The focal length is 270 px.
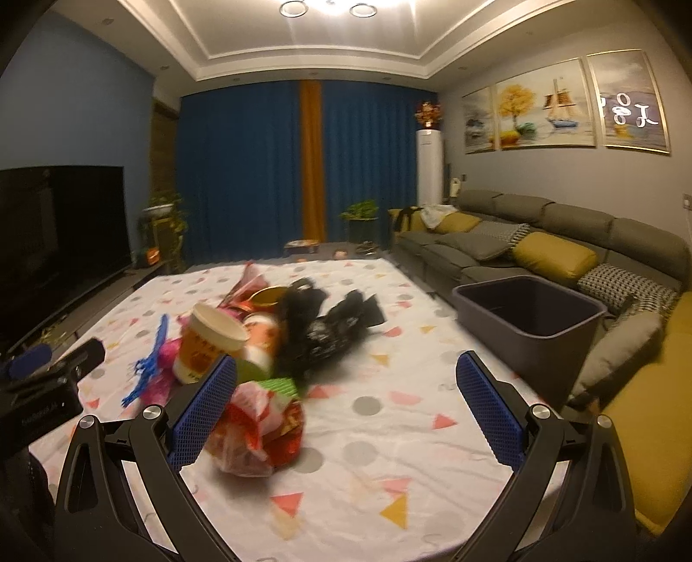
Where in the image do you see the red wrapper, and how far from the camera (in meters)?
[260,432], 0.178 meters

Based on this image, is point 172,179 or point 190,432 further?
point 172,179

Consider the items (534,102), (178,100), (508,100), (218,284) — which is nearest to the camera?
(218,284)

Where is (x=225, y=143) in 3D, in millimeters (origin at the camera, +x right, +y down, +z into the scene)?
(-1534, -1802, 2867)

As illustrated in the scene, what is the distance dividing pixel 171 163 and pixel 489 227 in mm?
3700

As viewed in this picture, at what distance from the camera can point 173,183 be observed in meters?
2.77

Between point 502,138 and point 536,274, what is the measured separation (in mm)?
1611

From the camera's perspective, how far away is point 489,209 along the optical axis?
7.578 feet

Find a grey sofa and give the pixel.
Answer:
[575, 222]

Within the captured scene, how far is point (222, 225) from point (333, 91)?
2317mm

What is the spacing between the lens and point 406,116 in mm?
3148

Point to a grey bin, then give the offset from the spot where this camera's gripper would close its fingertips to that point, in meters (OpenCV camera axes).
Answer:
[528,320], offset (0.399, 0.045, 0.349)

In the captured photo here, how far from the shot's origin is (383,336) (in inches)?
16.24

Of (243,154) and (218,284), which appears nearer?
(218,284)

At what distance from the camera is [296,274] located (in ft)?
2.35

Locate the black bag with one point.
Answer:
[329, 329]

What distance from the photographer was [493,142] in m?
2.28

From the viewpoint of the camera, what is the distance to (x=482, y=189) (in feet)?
8.68

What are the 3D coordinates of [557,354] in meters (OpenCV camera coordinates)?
(0.284, 0.095, 0.263)

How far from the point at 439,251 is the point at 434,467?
2.02m

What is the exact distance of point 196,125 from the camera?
2695mm
